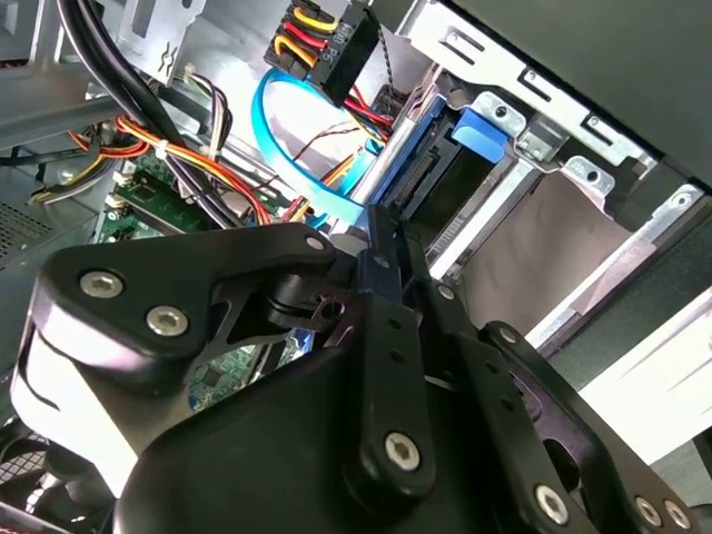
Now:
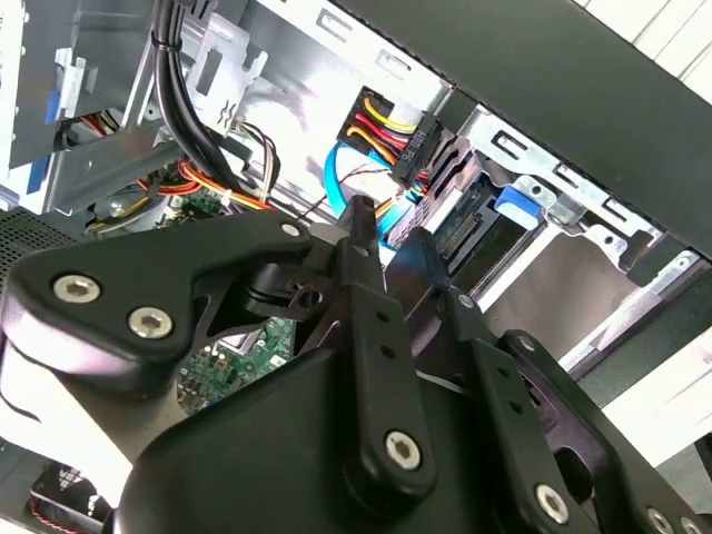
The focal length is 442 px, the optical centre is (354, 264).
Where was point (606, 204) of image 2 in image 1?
[587, 122]
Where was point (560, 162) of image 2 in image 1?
[526, 67]
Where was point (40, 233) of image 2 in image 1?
out of view
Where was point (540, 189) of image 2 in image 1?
[505, 110]
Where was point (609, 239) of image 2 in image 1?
[592, 175]
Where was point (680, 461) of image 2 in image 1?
[682, 458]
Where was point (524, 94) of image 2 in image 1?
out of view
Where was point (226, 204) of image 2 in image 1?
[162, 157]
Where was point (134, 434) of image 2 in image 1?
on the gripper
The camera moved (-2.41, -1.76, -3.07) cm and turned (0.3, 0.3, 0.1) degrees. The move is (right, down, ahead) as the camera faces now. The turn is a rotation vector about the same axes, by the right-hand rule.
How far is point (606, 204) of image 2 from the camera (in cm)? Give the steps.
Match in image 1: (587, 122)
Lens distortion: small
Without the rotation = (587, 122) rotated by (-0.3, -0.3, -0.1) degrees = (583, 125)
Parallax in y = 125 - 204 = -79 px
Pixels from centre = 125 - 264 = -139 px
Depth = (focal length · move down - pixels from centre · move ahead) / parallax = (442 · (-1.76) - (-139) · (-3.07)) / (-79) = (-777.92 - 426.73) / (-79) = -1204.65 / (-79) = 15.2 cm
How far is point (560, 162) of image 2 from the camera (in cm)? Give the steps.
Match in image 1: (526, 67)
Lens distortion: small
Without the rotation = (526, 67) rotated by (-0.3, -0.3, -0.1) degrees = (523, 70)
Parallax in y = 70 - 162 = -92 px
Pixels from centre = 70 - 264 = -194 px
Depth = (focal length · move down - pixels from centre · move ahead) / parallax = (442 · (-1.76) - (-194) · (-3.07)) / (-92) = (-777.92 - 595.58) / (-92) = -1373.5 / (-92) = 14.9 cm
